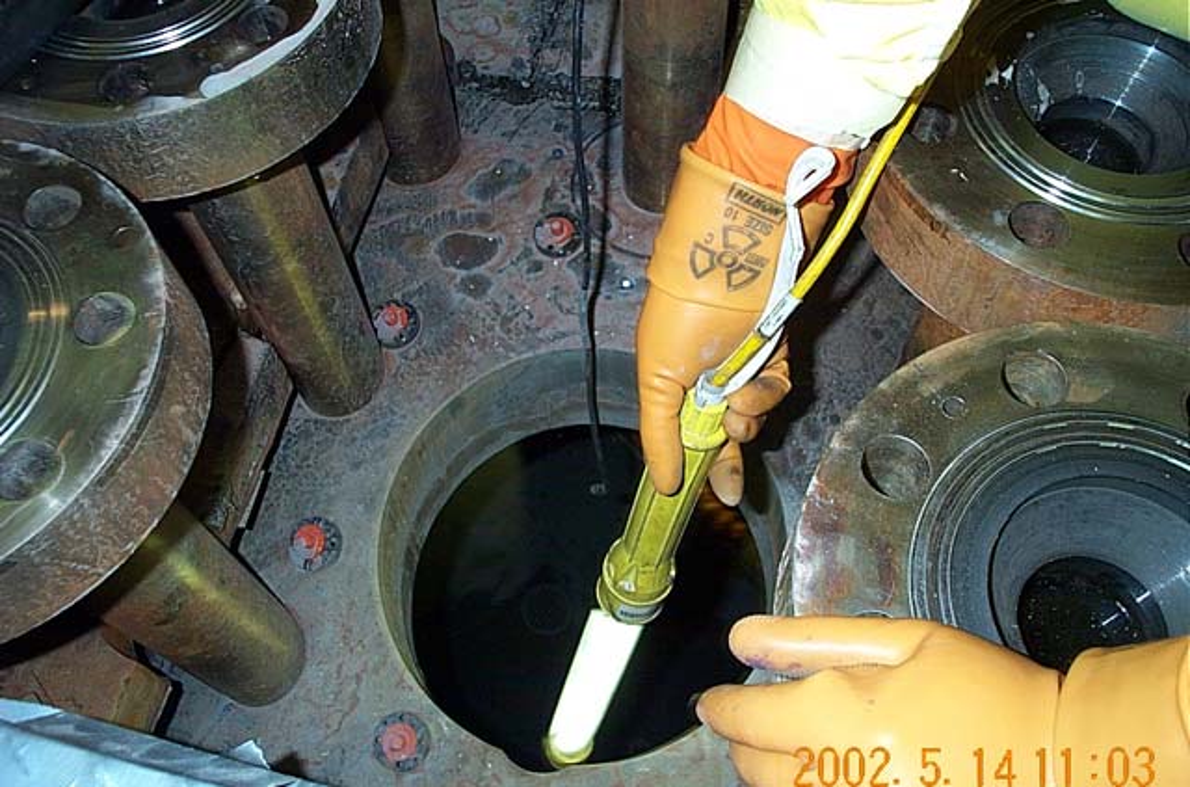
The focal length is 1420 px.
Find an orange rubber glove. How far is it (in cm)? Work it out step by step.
Position in the image: (718, 285)
Opposite edges: (670, 493), (752, 118)
Size in pixels = √((752 - 670)² + (493 - 118)²) = 384 px
Actual size ≈ 26.0 cm
Distance from the camera = focal length × actual size / size in pixels = 1420 × 26.0 / 384 = 96.1 cm
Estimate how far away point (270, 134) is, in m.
0.931
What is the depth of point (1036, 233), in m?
1.052
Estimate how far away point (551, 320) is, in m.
1.365
